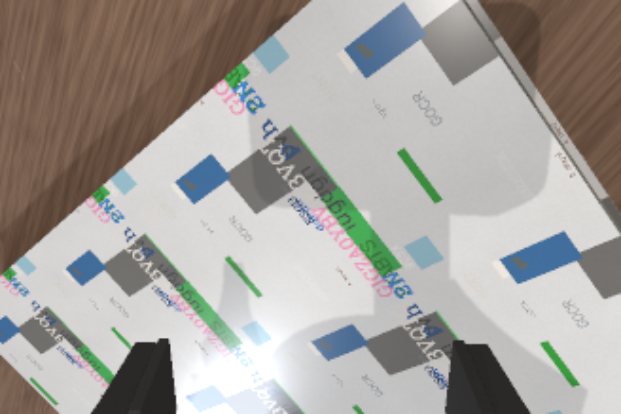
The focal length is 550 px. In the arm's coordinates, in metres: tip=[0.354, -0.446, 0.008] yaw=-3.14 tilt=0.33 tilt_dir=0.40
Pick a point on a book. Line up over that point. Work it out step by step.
Book: at (362, 275)
Where the gripper would land: (374, 223)
Error right in the picture ≈ -0.002 m
Error up in the picture ≈ -0.018 m
Picture right, in the arm's axes = (cos(yaw), sin(yaw)) = (cos(-3.14), sin(-3.14)) = (-1.000, -0.002)
Picture up, in the arm's axes = (-sin(yaw), cos(yaw)) = (0.002, -1.000)
Move = error right × picture right + error up × picture up = -0.002 × (-1.000, -0.002) + (-0.018) × (0.002, -1.000) = (0.002, 0.018) m
Target = tip + move = (0.354, -0.446) + (0.002, 0.018) = (0.356, -0.428) m
Distance to move = √(0.002² + 0.018²) = 0.018 m
Lined up before moving (within 0.02 m)? 0.018 < 0.02, so yes
